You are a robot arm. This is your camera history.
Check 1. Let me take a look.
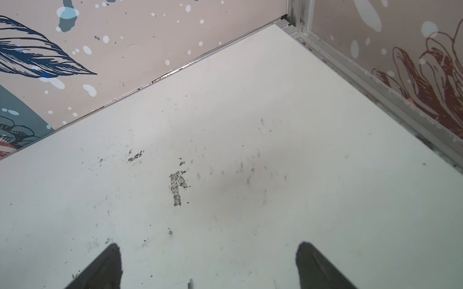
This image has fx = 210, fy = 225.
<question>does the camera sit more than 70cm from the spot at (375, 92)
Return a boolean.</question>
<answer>False</answer>
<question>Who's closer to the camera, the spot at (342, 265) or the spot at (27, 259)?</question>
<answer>The spot at (342, 265).</answer>
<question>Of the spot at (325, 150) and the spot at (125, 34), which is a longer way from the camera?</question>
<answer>The spot at (125, 34).</answer>
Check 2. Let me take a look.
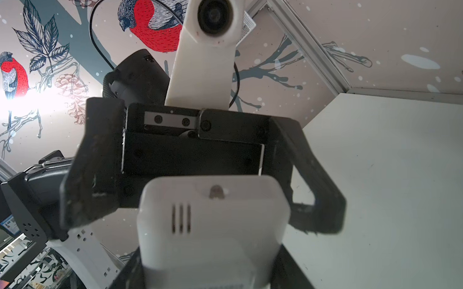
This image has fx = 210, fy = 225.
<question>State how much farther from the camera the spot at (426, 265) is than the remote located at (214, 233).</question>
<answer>18.7cm.</answer>
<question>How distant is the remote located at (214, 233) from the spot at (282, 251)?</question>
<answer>3.6cm.</answer>
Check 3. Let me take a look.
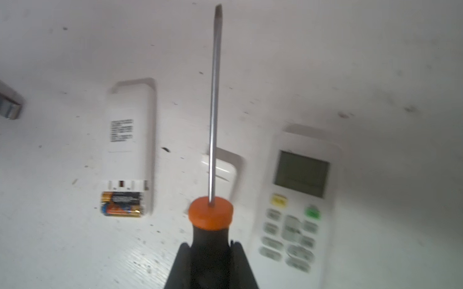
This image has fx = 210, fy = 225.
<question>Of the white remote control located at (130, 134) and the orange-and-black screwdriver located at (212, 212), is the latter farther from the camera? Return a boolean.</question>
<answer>False</answer>
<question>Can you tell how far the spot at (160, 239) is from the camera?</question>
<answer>20.2cm.</answer>
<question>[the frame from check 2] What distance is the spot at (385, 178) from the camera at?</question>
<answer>36.5cm.</answer>
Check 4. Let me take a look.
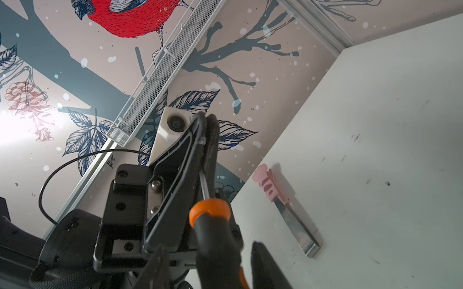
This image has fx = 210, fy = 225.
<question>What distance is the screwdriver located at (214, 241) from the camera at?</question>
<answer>8.5cm.</answer>
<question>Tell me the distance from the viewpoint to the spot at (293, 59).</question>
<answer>61.2cm.</answer>
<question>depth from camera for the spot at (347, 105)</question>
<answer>42.4cm.</answer>
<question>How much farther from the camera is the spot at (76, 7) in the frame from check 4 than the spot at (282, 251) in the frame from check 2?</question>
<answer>40.8cm.</answer>
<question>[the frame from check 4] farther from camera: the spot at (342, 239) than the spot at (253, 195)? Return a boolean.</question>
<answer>False</answer>
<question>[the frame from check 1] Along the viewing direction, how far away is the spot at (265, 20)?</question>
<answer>45.4cm.</answer>
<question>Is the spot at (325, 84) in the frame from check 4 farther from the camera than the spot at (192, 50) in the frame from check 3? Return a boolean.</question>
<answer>True</answer>
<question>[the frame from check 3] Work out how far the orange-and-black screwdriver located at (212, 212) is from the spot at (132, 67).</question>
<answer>20.8cm.</answer>
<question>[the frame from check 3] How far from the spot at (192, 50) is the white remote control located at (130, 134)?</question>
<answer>10.5cm.</answer>
